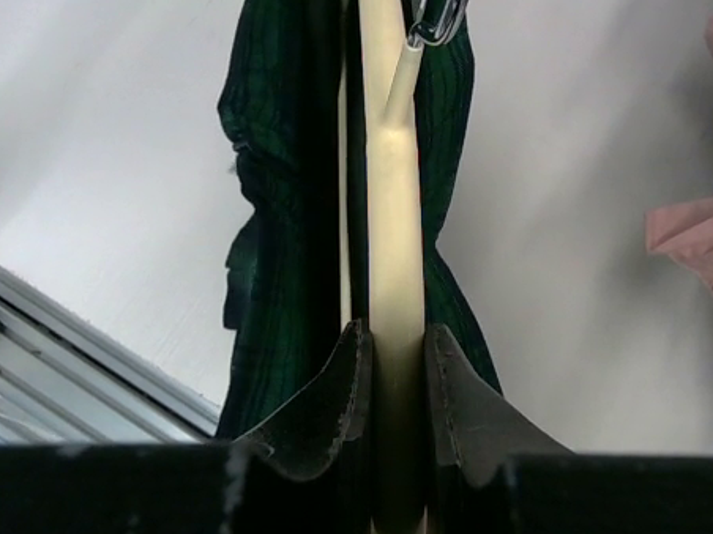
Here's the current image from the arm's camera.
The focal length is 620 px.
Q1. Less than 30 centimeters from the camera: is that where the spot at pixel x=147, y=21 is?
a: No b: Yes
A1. a

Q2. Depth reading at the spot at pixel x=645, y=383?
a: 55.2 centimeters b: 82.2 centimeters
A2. a

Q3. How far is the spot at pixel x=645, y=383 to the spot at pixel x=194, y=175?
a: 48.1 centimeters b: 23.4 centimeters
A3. a

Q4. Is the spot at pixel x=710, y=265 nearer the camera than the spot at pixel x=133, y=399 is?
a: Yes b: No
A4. a

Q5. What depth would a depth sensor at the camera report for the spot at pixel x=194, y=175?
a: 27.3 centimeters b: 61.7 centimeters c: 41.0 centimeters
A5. b

